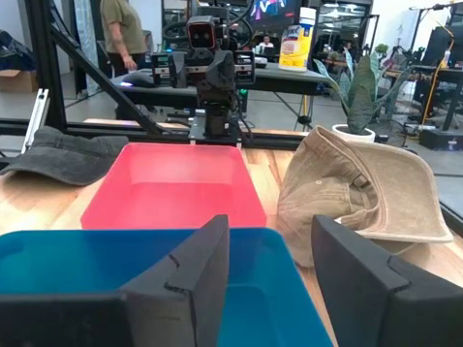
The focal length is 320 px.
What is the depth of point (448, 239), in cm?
35.4
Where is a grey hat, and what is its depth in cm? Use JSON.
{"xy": [70, 158], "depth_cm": 53.2}
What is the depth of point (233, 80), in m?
0.549
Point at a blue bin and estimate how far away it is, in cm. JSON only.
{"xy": [34, 261], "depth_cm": 29.0}
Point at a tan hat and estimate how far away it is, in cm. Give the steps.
Location: (360, 182)
Opposite edges: (279, 202), (433, 176)
Size in the image = √((433 − 279)² + (202 − 176)²) = 156 px
Physical size ≈ 21.5 cm
Depth = focal length × physical size / size in the image = 320 × 21.5 / 156 = 44.1 cm
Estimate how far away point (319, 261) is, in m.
0.097
